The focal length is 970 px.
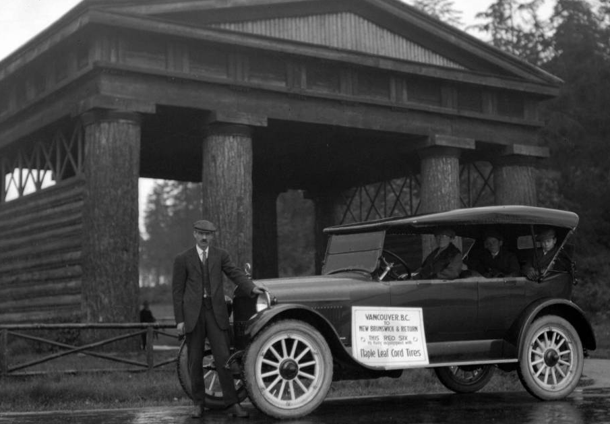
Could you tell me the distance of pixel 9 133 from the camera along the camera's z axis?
22.0 meters

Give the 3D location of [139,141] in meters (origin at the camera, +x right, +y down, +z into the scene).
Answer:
(-3.11, -1.33, 18.18)

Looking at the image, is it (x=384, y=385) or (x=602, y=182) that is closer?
(x=384, y=385)

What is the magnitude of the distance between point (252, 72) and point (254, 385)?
38.8ft

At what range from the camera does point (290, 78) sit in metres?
20.0

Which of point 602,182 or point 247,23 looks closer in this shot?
point 247,23

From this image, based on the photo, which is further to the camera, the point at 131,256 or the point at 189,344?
the point at 131,256

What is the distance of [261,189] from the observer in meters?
30.7

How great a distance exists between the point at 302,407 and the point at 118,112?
10.2m

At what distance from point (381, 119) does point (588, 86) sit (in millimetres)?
26342

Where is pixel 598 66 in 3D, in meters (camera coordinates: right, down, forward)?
(13.68, -6.78, 44.99)

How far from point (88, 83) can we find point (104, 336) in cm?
471

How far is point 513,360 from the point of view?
1029cm

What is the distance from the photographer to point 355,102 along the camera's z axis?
20.7 meters

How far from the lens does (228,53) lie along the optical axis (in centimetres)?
1930

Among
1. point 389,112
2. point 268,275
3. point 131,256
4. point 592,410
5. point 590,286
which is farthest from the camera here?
point 590,286

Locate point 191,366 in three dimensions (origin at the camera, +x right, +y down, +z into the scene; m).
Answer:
(-1.08, 1.47, 9.26)

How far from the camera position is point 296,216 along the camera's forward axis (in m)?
57.6

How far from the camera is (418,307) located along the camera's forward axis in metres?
9.83

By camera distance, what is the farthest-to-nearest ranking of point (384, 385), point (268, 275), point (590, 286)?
point (590, 286)
point (268, 275)
point (384, 385)

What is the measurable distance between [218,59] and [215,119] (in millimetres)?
1277

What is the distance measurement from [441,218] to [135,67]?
9396mm

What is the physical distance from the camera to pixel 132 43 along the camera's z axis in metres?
18.2
